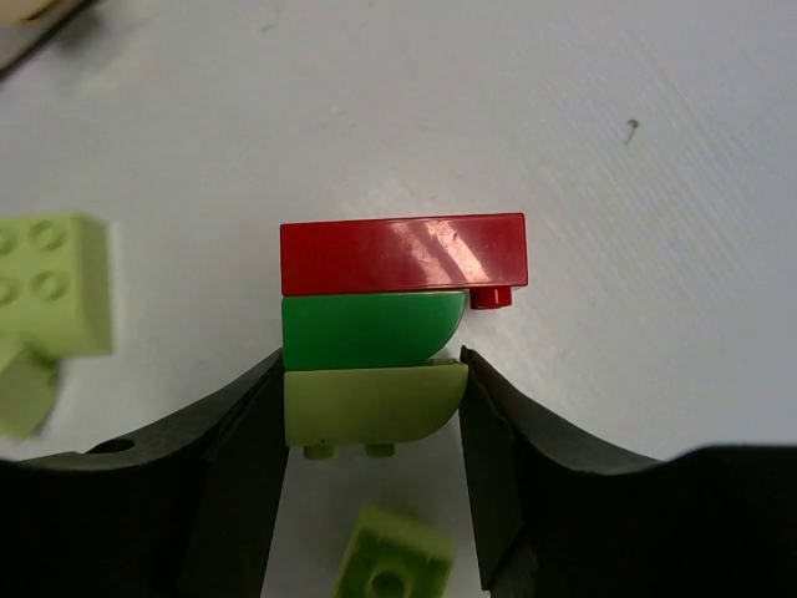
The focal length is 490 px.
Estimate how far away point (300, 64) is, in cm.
18.1
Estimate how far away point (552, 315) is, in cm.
17.5
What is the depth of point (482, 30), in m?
0.182
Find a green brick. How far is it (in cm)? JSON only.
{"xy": [54, 254], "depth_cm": 15.6}
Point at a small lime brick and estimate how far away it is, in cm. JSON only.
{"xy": [29, 389], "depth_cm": 15.6}
